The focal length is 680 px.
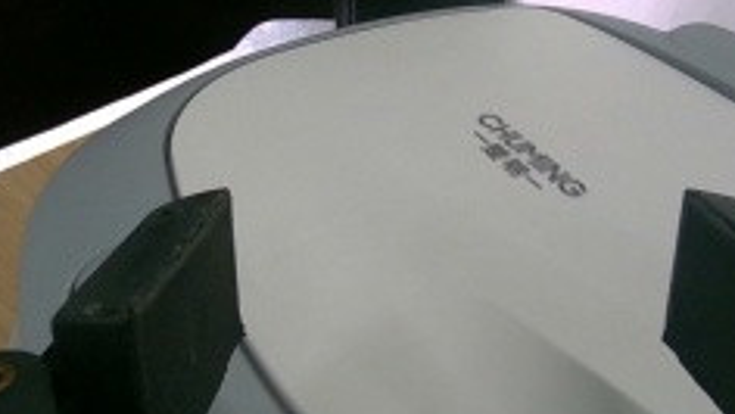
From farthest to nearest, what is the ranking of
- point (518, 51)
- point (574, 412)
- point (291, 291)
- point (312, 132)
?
point (518, 51) > point (312, 132) > point (291, 291) > point (574, 412)

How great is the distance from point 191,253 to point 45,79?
142.7 cm

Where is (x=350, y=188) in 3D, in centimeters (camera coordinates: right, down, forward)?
(-0.4, -0.4, 15.7)

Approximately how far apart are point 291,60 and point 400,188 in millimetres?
70

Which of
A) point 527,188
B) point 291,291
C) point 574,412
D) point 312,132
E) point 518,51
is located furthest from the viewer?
point 518,51

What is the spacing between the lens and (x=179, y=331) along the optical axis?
78mm

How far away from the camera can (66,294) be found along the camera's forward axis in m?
0.14

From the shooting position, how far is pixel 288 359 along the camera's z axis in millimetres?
121

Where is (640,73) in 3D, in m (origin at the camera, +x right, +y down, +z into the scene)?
(0.080, -0.039, 0.195)

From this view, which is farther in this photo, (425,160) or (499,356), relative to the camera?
(425,160)

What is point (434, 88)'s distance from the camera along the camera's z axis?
0.19m

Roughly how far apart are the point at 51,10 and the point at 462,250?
135.0cm

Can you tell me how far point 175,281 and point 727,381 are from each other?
0.07 m

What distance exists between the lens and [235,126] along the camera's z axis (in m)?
0.18

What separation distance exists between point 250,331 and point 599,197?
0.271 feet

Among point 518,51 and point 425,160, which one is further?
point 518,51

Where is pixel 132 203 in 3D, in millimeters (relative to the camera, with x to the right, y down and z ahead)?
(-53, -1, 157)

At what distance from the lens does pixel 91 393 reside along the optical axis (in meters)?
0.07

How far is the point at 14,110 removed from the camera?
1336mm

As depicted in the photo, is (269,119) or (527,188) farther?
(269,119)

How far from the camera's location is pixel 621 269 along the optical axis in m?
0.14

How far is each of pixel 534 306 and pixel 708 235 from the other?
0.05 metres

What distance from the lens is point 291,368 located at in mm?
120
